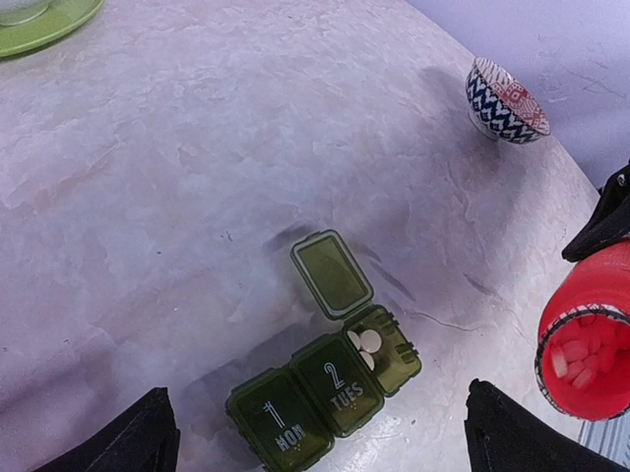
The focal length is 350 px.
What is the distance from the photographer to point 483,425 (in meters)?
0.081

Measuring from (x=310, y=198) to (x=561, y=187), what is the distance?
1.241 feet

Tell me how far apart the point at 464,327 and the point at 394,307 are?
0.055 m

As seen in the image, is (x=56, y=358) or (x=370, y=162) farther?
(x=370, y=162)

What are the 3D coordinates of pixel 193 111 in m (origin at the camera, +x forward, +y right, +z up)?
(0.206, -0.079, 0.081)

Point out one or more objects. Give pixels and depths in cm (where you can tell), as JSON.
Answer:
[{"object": "containers", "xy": [315, 398], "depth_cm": 12.8}, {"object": "red-and-white patterned bowl", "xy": [504, 98]}]

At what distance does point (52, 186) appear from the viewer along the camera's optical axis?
146mm

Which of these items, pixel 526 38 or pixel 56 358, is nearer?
pixel 56 358

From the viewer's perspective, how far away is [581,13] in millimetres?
383

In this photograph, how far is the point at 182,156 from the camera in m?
0.186

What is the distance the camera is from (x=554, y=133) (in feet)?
1.772

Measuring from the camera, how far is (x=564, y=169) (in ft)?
1.383

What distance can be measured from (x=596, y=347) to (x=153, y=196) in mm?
201

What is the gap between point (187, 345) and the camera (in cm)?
14.1

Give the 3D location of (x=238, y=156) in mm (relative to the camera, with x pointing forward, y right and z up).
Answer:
(201, -46, 48)

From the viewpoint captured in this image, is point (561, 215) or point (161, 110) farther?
point (561, 215)

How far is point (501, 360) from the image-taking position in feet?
0.666

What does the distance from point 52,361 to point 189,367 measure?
63 mm
